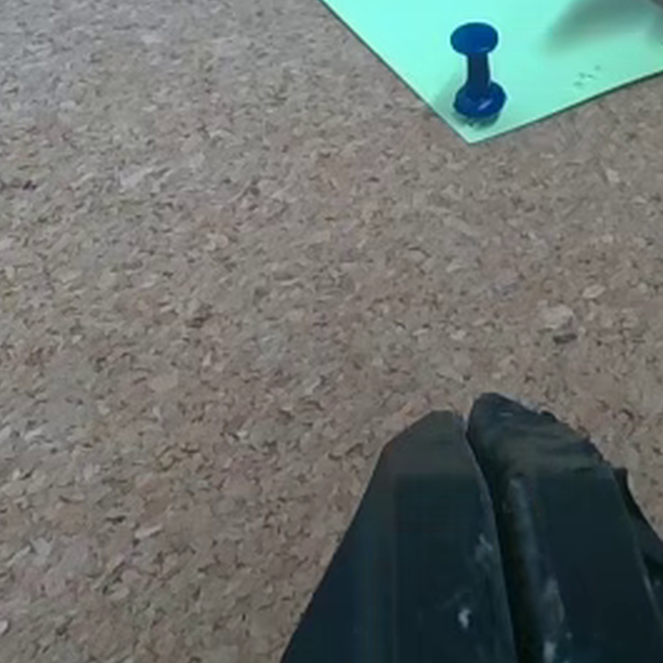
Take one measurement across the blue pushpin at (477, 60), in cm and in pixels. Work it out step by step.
True span ≈ 1.4 cm
Edge pixels: (476, 23), (479, 120)
Span in the image = √((479 - 476)² + (120 - 23)²) = 97 px
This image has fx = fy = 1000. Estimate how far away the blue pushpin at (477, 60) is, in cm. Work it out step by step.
Depth = focal length × true span / span in the image = 1000 × 1.4 / 97 = 14.4 cm
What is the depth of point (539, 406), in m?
0.113
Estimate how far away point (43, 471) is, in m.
0.105
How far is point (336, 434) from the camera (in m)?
0.110
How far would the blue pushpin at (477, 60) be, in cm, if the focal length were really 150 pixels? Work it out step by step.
Depth = focal length × true span / span in the image = 150 × 1.4 / 97 = 2.2 cm
